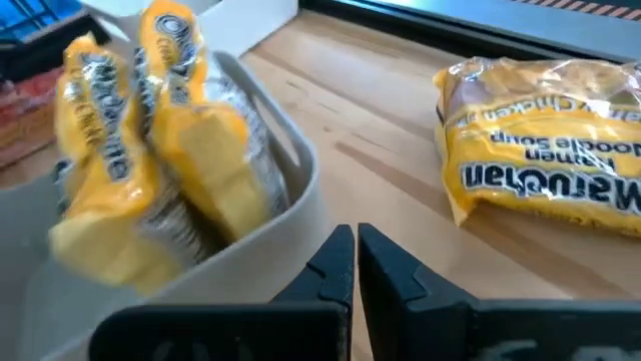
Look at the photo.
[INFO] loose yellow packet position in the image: (551, 170)
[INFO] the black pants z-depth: Not in frame
